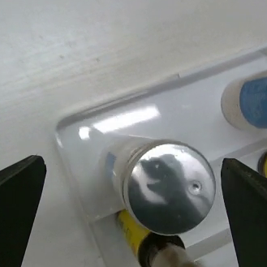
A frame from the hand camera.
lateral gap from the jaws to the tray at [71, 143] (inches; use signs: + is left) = 3
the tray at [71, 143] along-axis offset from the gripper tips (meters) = 0.11
